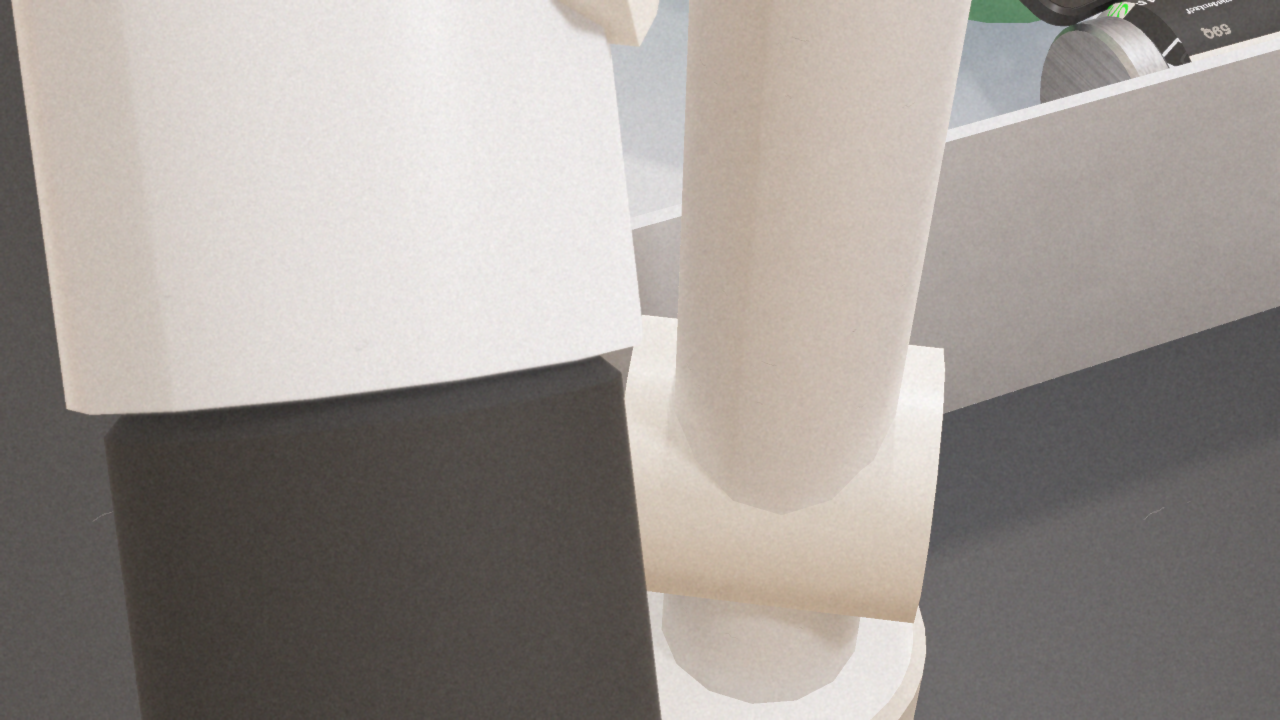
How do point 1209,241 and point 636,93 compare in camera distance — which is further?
point 636,93

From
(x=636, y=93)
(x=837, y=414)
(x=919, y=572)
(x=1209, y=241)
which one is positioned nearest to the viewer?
(x=837, y=414)

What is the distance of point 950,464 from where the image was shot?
27.39 inches

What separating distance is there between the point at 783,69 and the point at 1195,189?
315 mm

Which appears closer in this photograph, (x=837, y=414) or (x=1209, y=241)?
(x=837, y=414)

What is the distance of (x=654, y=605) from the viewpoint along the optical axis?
0.61 meters

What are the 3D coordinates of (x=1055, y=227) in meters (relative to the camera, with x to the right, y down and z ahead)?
(0.126, -0.040, 0.668)

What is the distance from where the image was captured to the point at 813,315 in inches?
18.22

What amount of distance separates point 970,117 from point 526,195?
2.102 feet

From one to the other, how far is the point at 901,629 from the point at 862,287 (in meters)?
0.17

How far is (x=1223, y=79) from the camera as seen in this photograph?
0.65 m

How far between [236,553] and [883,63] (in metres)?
0.24

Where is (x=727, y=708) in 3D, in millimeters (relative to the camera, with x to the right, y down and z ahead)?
(23, 93, 587)

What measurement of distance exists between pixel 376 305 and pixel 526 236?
1.5 centimetres

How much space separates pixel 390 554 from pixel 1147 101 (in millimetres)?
498

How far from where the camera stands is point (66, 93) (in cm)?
18.8

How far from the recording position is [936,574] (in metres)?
0.67

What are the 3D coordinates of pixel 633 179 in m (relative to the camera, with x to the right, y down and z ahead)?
(-0.002, -0.064, 0.781)

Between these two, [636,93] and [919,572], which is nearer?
[919,572]

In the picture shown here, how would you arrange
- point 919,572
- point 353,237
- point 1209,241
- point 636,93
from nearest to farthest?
point 353,237 < point 919,572 < point 1209,241 < point 636,93

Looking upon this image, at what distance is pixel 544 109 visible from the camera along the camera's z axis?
188mm

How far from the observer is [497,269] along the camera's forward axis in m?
0.18

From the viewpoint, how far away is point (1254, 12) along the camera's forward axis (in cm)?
73.2
